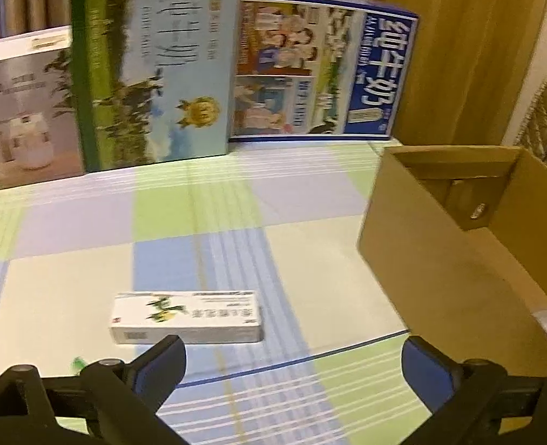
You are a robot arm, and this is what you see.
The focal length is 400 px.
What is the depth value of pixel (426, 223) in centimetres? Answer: Estimated at 31.4 centimeters.
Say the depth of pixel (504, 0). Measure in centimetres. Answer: I'd say 66.5 centimeters.
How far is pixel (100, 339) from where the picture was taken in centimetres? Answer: Maybe 32.1 centimeters.
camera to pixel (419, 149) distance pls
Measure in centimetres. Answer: Pixel (419, 149) sits about 37.4 centimeters away.
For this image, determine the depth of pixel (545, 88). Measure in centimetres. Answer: Estimated at 72.3 centimeters.
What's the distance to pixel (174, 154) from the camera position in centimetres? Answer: About 54.1 centimeters from the camera.
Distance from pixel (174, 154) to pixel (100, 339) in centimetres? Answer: Just about 29.4 centimeters.
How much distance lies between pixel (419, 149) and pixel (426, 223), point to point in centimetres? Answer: My estimate is 9.6 centimeters.
